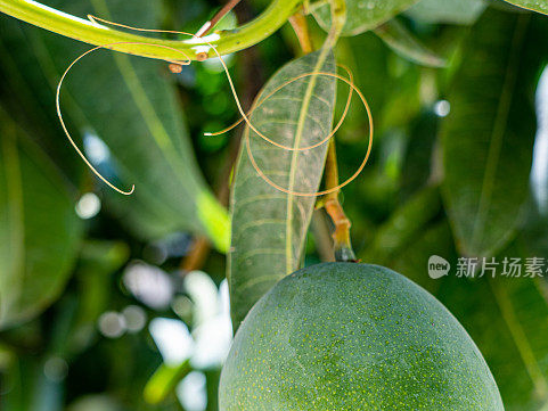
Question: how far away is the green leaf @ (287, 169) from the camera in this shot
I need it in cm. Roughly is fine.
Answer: Roughly 36 centimetres

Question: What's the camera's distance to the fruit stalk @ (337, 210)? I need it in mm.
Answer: Roughly 353 millimetres

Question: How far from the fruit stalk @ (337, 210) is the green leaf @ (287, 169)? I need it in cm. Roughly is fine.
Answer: Roughly 2 centimetres

